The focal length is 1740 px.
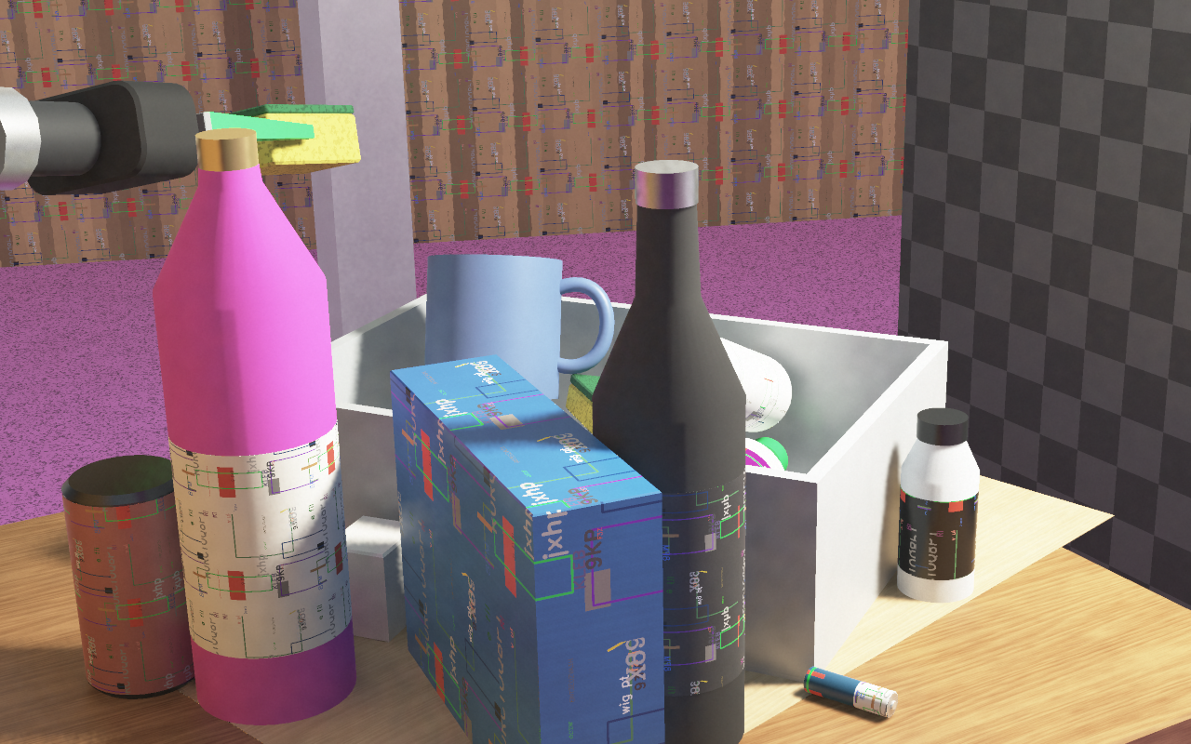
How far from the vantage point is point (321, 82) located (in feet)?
11.085

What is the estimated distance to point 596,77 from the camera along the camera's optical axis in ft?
14.155

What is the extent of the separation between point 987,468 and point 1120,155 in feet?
1.048

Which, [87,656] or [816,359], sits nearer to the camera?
[87,656]

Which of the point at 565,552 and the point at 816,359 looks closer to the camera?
the point at 565,552

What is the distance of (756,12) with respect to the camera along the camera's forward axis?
14.166ft

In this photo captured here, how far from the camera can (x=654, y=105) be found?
4.357m

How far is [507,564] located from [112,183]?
41.2 cm

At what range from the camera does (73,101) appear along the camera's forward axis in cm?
104.9

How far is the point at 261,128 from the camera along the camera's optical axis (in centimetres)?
112.8

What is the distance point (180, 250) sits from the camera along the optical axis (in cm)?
86.7

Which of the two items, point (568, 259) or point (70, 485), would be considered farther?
point (568, 259)

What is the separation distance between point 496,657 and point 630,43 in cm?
359.1

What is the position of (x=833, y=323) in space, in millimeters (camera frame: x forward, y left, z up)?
(3672, -503, 103)

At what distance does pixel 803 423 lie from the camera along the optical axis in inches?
46.88

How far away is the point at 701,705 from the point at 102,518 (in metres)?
0.330

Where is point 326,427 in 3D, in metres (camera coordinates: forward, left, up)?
(0.903, 0.140, -0.029)
